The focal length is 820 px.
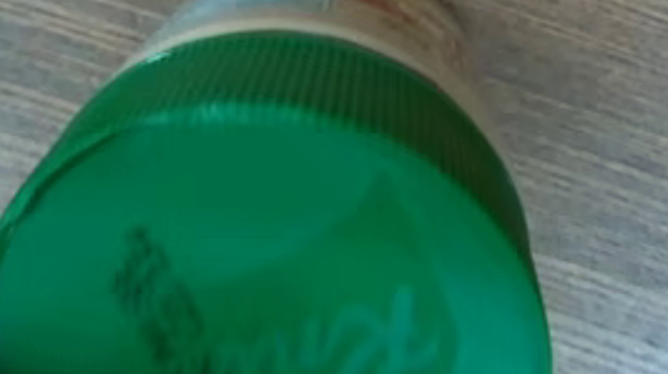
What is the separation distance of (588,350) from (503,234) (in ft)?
0.386

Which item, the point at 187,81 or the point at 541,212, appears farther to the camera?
the point at 541,212

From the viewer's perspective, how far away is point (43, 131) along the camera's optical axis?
175mm

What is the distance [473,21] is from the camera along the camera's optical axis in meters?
0.158

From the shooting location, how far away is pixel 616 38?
15.8 cm

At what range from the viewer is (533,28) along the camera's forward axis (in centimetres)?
15.8

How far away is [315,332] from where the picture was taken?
88mm

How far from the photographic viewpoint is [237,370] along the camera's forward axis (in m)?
0.091

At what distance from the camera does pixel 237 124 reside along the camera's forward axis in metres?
0.079

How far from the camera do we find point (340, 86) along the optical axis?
8.6 centimetres

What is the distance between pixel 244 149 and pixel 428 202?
0.019m

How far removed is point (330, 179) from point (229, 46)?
22 millimetres

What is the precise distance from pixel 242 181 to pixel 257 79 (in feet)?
0.036

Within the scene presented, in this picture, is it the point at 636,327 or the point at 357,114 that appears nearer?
the point at 357,114

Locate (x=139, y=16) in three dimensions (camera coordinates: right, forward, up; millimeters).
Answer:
(-40, 162, 35)

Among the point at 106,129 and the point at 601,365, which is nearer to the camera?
the point at 106,129

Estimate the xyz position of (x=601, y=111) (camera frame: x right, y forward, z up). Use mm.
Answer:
(52, 165, 15)

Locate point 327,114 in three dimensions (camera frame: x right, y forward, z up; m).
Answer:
(-0.001, 0.080, 0.007)

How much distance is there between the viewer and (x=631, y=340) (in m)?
0.188

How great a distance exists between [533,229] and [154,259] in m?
0.110
